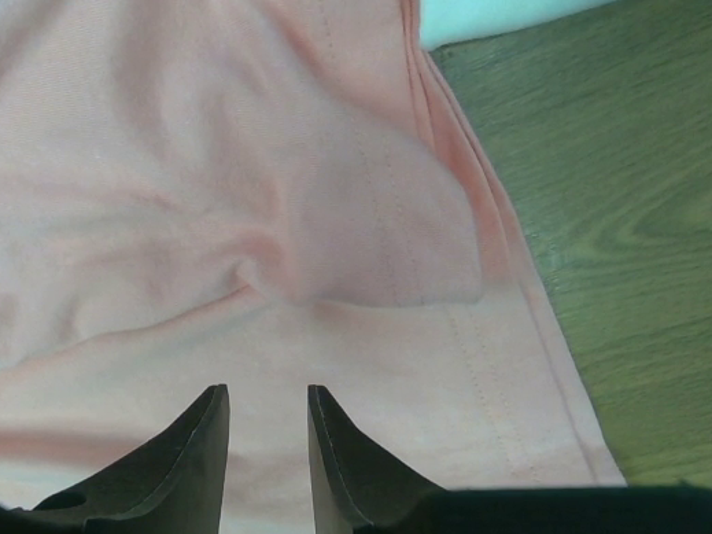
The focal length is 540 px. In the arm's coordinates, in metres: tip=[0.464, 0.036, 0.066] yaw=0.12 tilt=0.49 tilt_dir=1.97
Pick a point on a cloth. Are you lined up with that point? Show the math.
Cloth: pixel (124, 203)
Where the gripper would land: (289, 327)
Gap right in the image ≈ -0.056 m
Gap up in the image ≈ 0.044 m
Image right, in the arm's axes = (cos(yaw), sin(yaw)) = (cos(0.12), sin(0.12)) = (0.993, 0.120)
Image up, in the arm's axes = (-sin(yaw), cos(yaw)) = (-0.120, 0.993)
Move = gap right × image right + gap up × image up = -0.056 × (0.993, 0.120) + 0.044 × (-0.120, 0.993) = (-0.061, 0.037) m
Goal = tip + move = (0.464, 0.036) + (-0.061, 0.037) = (0.403, 0.073) m
Length of the move = √((-0.061)² + 0.037²) = 0.071 m
Lined up (within 0.02 m)? 0.071 ≥ 0.02, so no
